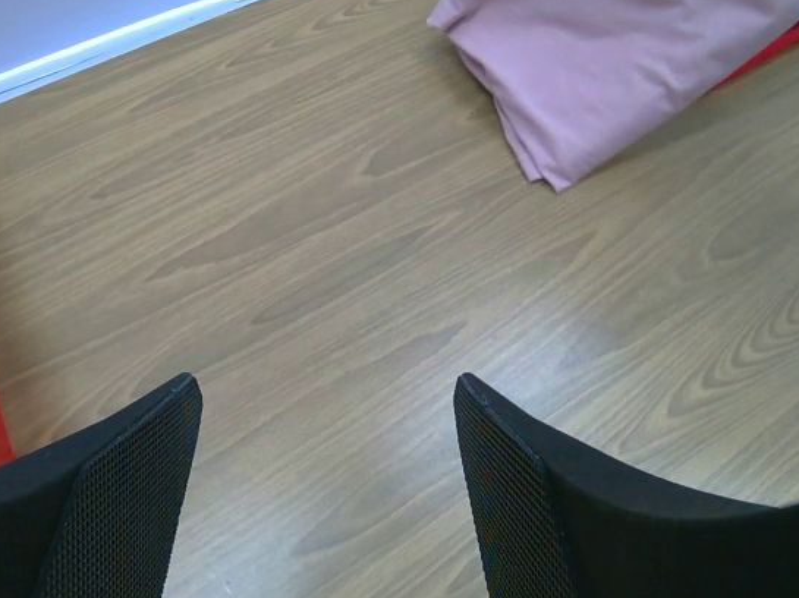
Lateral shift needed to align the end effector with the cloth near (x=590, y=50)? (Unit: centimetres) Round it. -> right 20 centimeters
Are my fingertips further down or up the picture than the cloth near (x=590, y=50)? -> down
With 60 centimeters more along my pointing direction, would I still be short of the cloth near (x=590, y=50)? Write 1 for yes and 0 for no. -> 0
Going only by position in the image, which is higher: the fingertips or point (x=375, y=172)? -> point (x=375, y=172)
